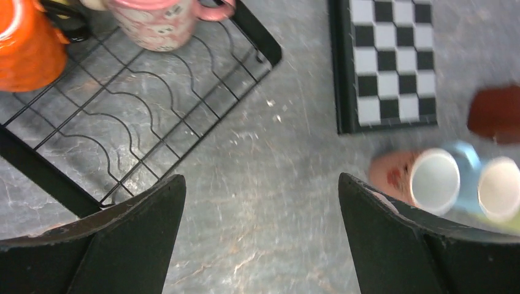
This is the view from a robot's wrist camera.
- Am I, at my fingertips, closer than 19 centimeters to the orange cup at [33, 53]? (Y/N)
= N.
- Is the black-and-white checkerboard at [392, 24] less than 20 centimeters from the gripper's fingertips? (Y/N)
= N.
- how far left-right is the pink cup at [157, 21] relative to the hand
Use cm. Leave out the unit. Count right as positive.
= -9.3
